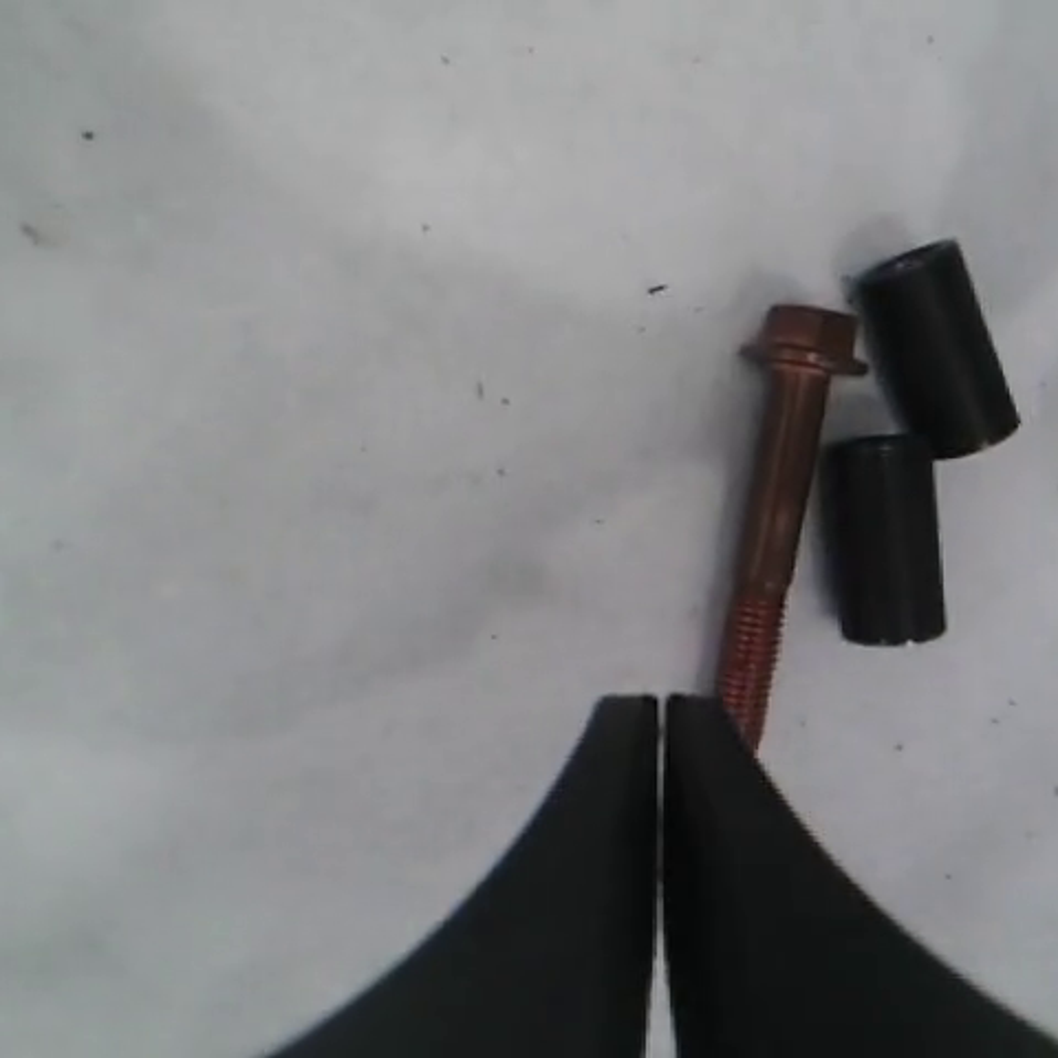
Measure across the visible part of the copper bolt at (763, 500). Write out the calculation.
Actual span ≈ 6.0 cm
Edge pixels: (716, 666), (817, 310)
Span in pixels = √((817 − 716)² + (666 − 310)²) = 370 px
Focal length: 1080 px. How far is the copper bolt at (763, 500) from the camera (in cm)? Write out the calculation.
Distance = focal length × actual span ÷ span in pixels = 1080 × 6.0 ÷ 370 = 17.5 cm
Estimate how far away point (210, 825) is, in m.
0.15
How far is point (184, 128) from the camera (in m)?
0.14
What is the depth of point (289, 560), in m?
0.15
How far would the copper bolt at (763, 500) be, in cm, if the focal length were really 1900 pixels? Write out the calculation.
Distance = focal length × actual span ÷ span in pixels = 1900 × 6.0 ÷ 370 = 30.8 cm
